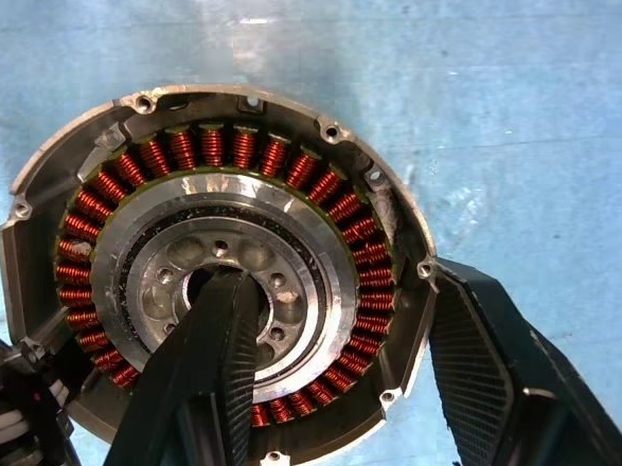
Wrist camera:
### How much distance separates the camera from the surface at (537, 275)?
The camera is 140 millimetres from the surface at (537, 275).

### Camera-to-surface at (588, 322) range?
Depth: 146 millimetres.

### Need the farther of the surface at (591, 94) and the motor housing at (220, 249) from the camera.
That would be the surface at (591, 94).

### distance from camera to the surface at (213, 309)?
Roughly 78 millimetres.

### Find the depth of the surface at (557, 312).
Looks like 144 millimetres.

